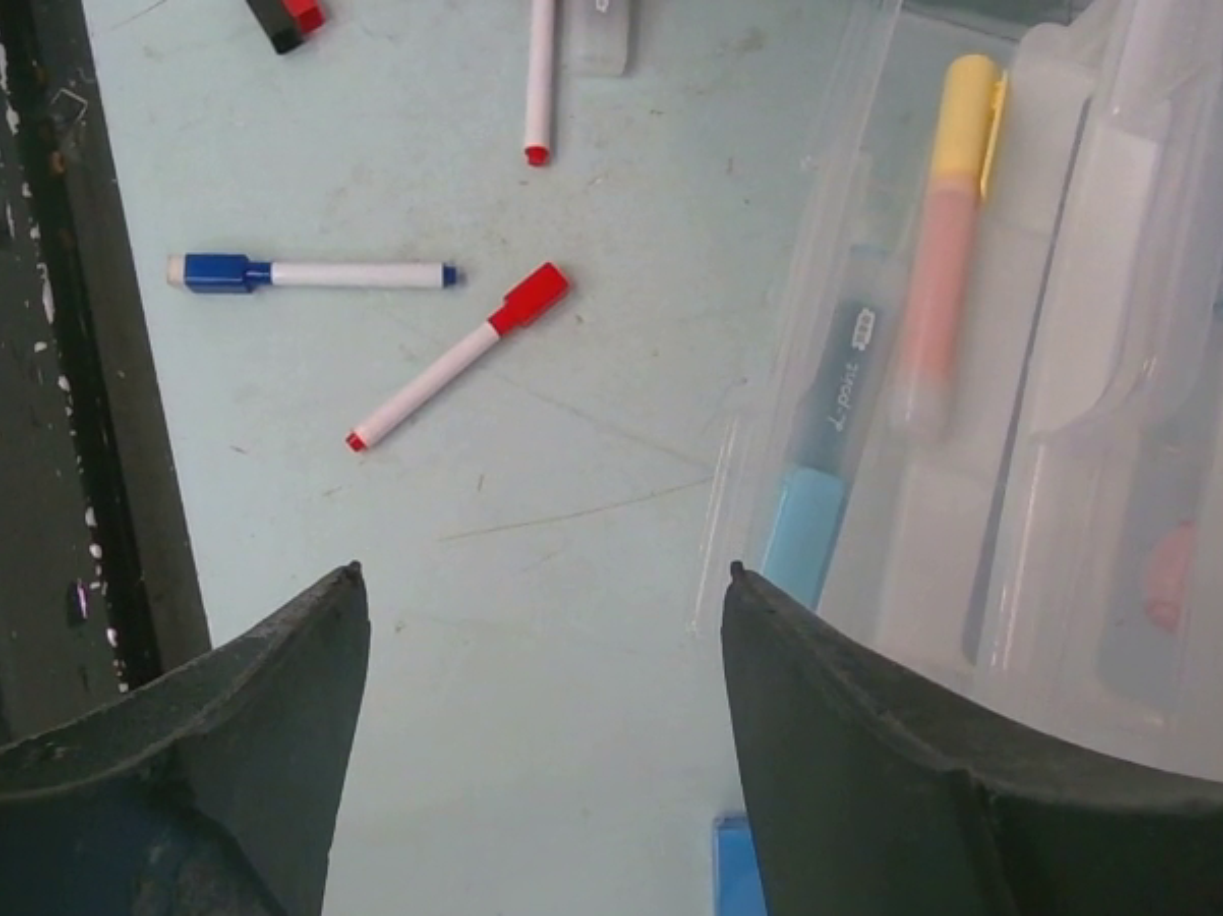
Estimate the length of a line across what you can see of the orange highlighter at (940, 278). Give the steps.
True size ~ 11.6 cm
Opposite edges: (913, 437), (980, 56)
Size in the image = sqrt((980 - 913)**2 + (437 - 56)**2) = 387 px
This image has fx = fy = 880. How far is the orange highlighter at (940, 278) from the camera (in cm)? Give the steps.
Distance = focal length * true size / size in the image = 880 * 11.6 / 387 = 26.4 cm
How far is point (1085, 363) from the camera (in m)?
0.210
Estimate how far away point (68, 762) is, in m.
0.073
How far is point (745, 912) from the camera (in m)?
0.311
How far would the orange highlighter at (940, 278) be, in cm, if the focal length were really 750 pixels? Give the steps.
Distance = focal length * true size / size in the image = 750 * 11.6 / 387 = 22.5 cm
